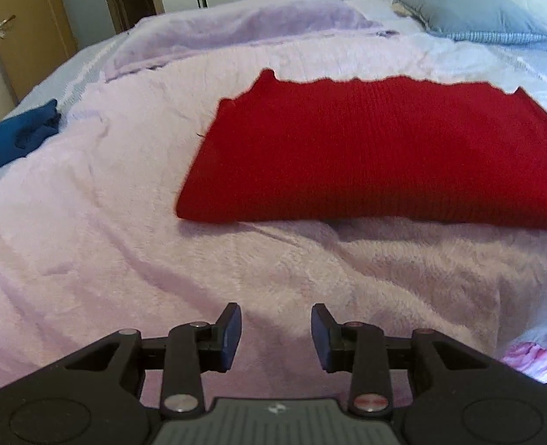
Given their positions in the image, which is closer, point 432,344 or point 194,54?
point 432,344

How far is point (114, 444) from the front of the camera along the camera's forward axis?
44mm

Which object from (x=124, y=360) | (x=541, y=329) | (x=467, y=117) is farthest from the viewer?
(x=467, y=117)

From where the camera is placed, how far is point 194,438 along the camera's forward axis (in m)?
0.049

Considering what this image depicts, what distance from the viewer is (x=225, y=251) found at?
0.786 ft

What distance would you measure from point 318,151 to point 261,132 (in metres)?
0.060

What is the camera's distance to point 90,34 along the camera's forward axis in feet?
8.871

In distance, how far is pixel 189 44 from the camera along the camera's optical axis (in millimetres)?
728

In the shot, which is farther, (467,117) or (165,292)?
(467,117)

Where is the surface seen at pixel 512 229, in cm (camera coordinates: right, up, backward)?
(19.2, -0.4, -21.0)

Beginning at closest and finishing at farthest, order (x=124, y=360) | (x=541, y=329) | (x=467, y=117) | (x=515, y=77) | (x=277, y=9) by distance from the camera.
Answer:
(x=124, y=360), (x=541, y=329), (x=467, y=117), (x=515, y=77), (x=277, y=9)

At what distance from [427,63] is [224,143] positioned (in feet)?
1.777

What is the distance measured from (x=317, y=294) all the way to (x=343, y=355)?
11.8 cm

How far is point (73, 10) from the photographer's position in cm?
244.5

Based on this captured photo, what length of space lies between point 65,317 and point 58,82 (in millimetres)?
921

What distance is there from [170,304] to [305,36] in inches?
29.57

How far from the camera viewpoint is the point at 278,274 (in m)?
0.223

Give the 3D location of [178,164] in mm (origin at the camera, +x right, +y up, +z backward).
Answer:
(-104, 64, -342)

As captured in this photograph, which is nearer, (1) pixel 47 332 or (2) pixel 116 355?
(2) pixel 116 355

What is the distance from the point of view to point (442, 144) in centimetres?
26.0

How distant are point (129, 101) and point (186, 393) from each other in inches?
25.63

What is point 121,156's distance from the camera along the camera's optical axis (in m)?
0.379

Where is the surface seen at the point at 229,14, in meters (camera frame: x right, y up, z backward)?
(-0.116, 0.549, -0.726)
